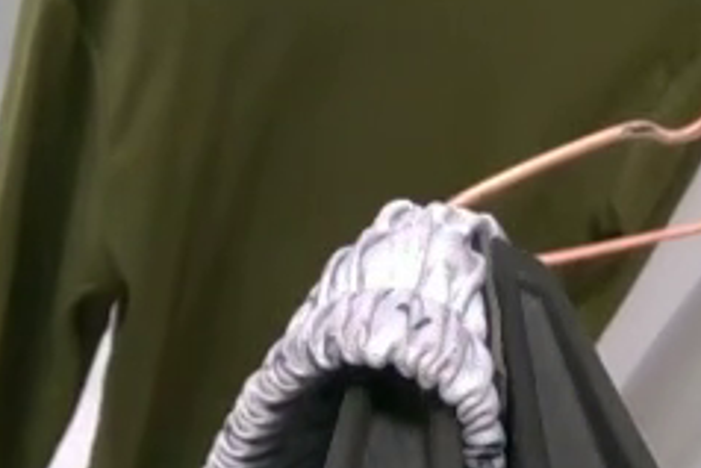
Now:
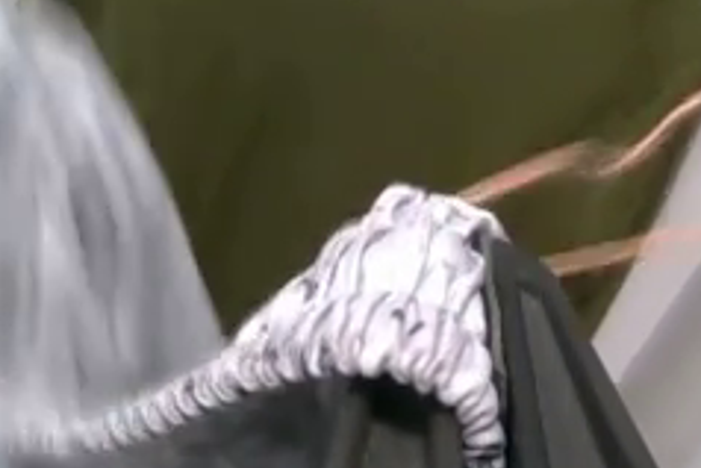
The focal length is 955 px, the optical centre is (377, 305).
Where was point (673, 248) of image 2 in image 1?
out of view
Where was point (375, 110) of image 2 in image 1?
[411, 67]
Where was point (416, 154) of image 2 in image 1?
[452, 115]
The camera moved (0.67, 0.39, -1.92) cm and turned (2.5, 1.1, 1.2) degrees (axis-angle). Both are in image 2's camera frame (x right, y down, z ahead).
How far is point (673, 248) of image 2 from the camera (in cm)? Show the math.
Match in image 1: out of view, so can't triangulate
Depth by eye ≈ 106.5 cm
